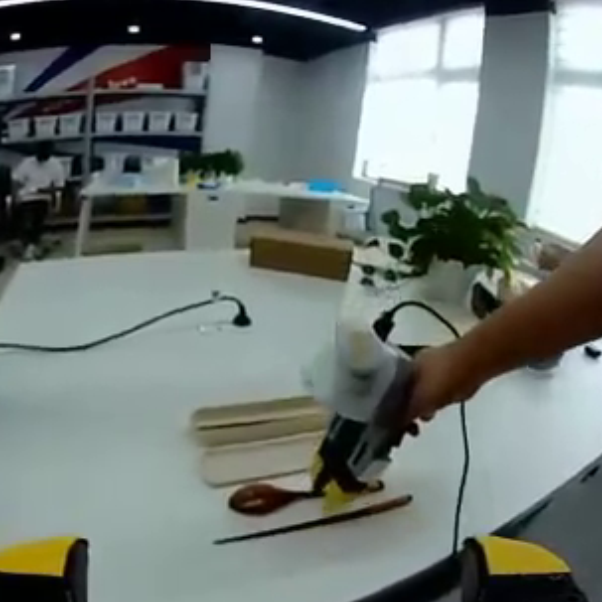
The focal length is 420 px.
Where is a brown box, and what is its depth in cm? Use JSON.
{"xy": [287, 251], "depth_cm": 120.5}
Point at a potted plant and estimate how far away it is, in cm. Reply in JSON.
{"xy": [461, 235], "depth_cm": 107.6}
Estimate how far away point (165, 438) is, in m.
0.514
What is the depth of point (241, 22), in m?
4.506
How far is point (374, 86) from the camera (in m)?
4.020
